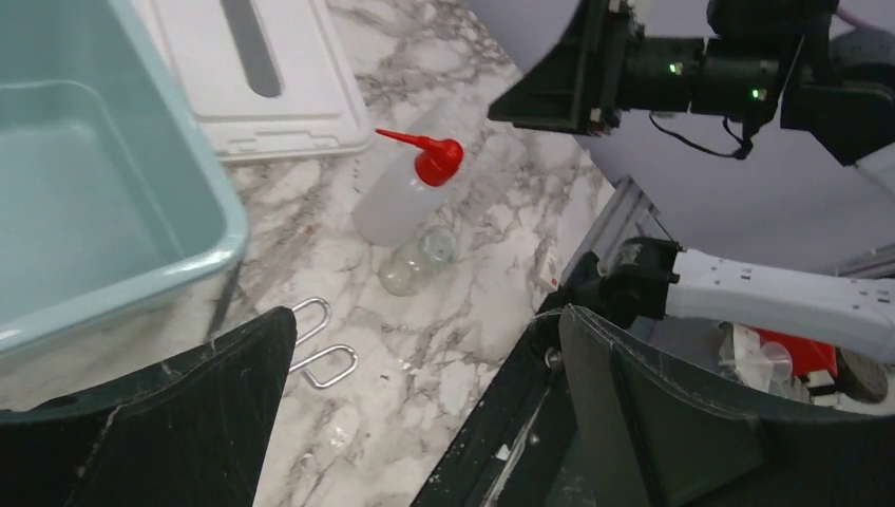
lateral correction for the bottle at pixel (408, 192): Left.
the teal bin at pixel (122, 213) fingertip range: 0.330 meters.
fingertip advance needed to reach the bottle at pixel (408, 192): 0.216 meters.
